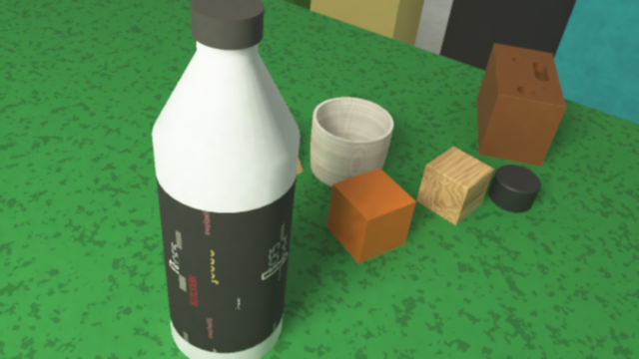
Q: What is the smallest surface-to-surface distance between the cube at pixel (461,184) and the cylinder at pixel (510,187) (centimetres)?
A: 1 cm.
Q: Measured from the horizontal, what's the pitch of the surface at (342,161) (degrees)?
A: 88 deg.
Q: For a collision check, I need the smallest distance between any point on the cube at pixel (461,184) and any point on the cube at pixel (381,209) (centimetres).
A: 4 cm.
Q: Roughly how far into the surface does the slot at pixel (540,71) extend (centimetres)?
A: 1 cm.
